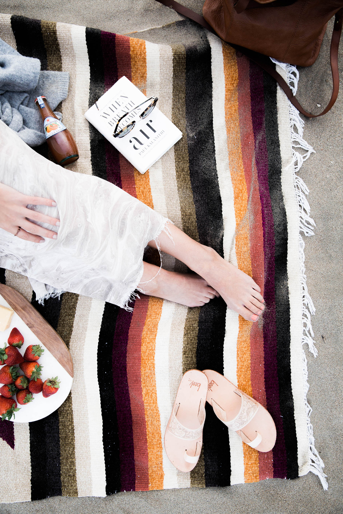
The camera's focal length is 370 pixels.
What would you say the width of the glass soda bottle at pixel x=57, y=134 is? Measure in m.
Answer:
It's about 0.055 meters across.
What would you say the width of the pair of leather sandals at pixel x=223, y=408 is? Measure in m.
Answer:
It's about 0.239 meters across.
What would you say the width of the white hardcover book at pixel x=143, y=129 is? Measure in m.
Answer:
It's about 0.150 meters across.
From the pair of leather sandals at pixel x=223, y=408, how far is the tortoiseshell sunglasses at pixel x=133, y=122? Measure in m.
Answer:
I get 0.710 meters.
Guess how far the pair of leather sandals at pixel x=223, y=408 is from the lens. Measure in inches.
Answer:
Around 34.7 inches.
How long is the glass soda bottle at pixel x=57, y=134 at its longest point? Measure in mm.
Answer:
Around 168 millimeters long.
